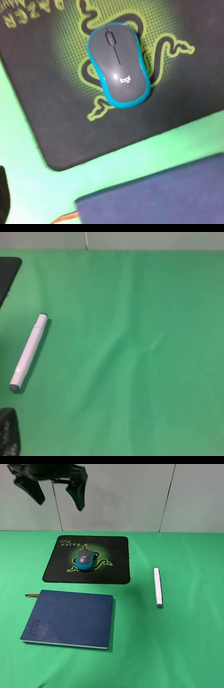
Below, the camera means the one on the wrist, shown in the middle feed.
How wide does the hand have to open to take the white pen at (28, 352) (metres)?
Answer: 0.019 m.
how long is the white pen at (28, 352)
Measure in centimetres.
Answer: 15.4 cm.
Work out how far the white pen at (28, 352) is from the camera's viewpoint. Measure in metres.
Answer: 0.397 m.
